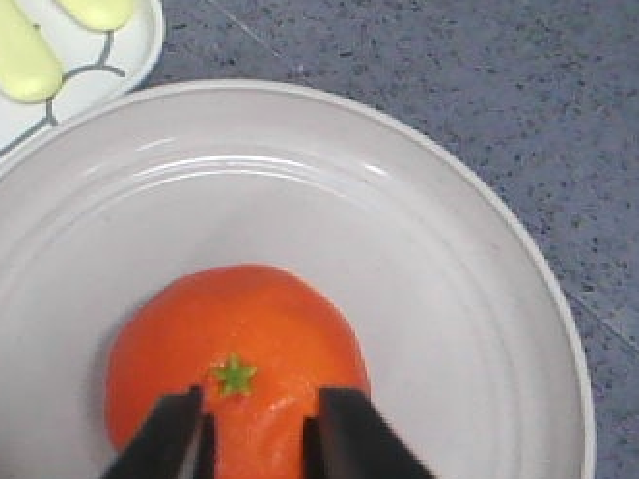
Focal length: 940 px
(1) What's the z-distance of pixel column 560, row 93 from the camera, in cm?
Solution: 35.9
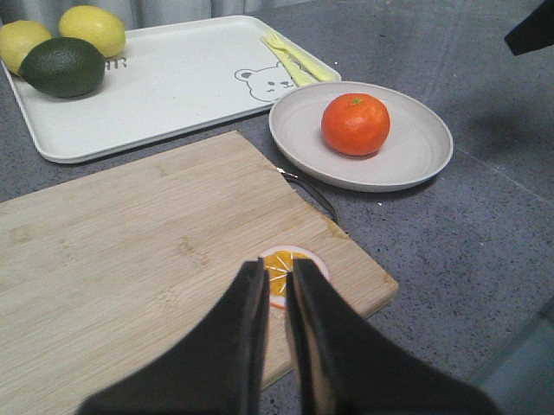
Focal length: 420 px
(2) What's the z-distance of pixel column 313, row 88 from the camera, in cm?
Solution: 52.8
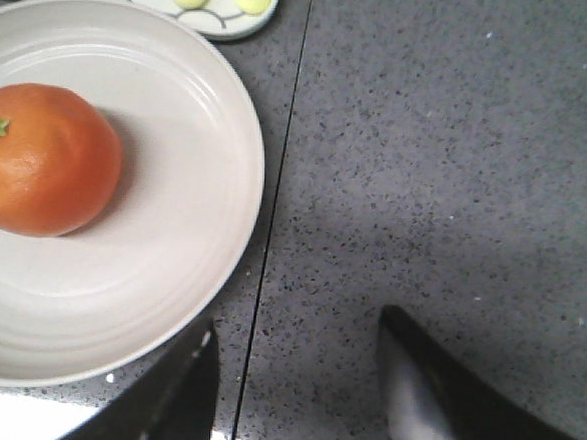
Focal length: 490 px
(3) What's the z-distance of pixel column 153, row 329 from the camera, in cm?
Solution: 22.7
